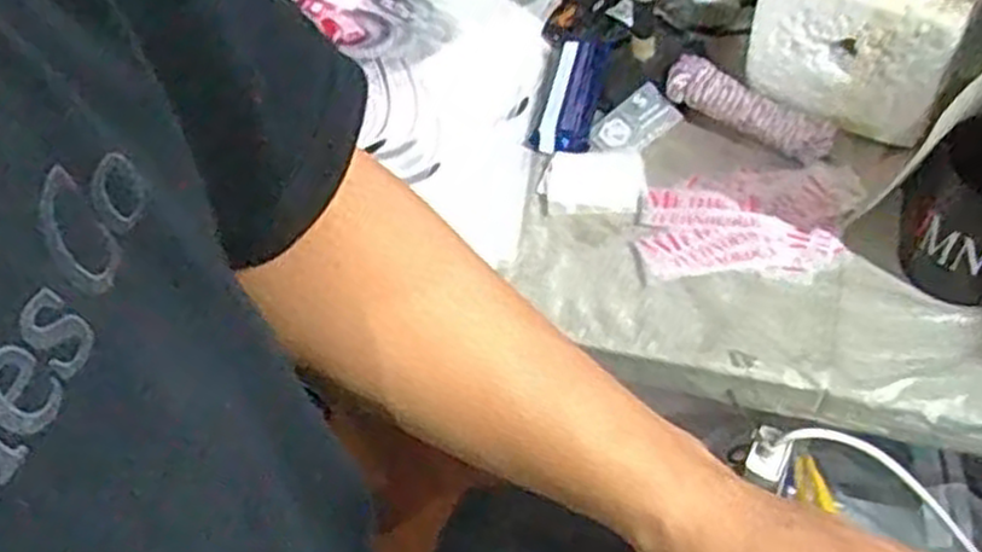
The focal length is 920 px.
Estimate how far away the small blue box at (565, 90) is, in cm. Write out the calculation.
Edges: (581, 39), (552, 154)
Physical size ≈ 9.4 cm
Apparent size = √((581 − 552)² + (154 − 39)²) = 119 px
Depth = focal length × physical size ÷ apparent size = 920 × 9.4 ÷ 119 = 72.7 cm
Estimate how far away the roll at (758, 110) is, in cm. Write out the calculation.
Edges: (668, 70), (831, 149)
Physical size ≈ 13.6 cm
Apparent size = √((831 − 668)² + (149 − 70)²) = 181 px
Depth = focal length × physical size ÷ apparent size = 920 × 13.6 ÷ 181 = 69.1 cm
